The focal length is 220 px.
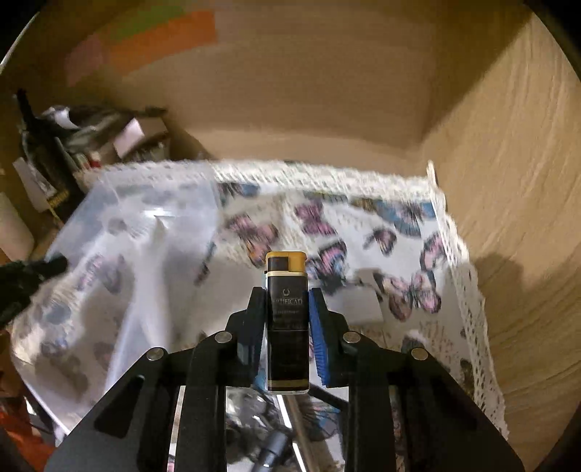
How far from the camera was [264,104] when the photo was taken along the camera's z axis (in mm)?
289

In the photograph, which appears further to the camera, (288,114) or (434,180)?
(288,114)

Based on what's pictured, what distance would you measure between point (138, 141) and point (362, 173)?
0.340 metres

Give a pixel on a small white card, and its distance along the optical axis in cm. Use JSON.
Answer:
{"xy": [363, 301], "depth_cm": 18.7}

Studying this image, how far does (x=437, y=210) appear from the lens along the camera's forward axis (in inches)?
8.74

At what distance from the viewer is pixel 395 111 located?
0.259 meters

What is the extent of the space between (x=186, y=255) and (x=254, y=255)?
7.3cm

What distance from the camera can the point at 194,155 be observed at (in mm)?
361

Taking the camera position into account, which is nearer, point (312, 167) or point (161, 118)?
point (312, 167)

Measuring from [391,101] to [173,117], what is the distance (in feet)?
1.154

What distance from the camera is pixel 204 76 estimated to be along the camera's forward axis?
0.255 meters

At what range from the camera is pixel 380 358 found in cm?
6.4

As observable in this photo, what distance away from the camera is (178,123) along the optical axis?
319 millimetres

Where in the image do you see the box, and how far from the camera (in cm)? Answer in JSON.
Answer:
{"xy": [145, 225], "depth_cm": 20.1}

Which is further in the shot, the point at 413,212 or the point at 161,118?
the point at 161,118

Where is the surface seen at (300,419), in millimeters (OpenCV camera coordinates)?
(12, 130, 124)

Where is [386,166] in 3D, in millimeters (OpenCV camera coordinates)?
(169, -124, 332)

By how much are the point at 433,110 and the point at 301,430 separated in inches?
15.40

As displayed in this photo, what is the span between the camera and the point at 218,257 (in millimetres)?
221
